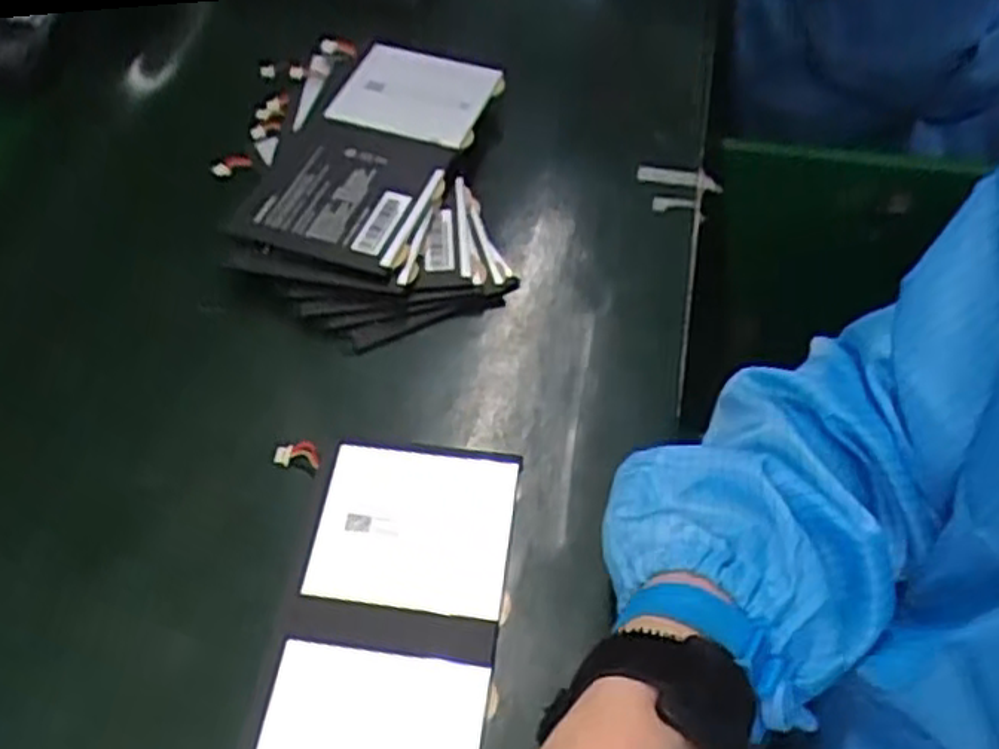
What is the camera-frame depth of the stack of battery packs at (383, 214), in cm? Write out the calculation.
Edge pixels: (370, 44), (368, 351)
True size parallel to the image plane ≈ 16.4 cm
Size in pixels = √((370 - 368)² + (351 - 44)²) = 307 px
Focal length ≈ 900 px
Distance from the camera = focal length · true size / size in pixels = 900 · 16.4 / 307 = 48.1 cm
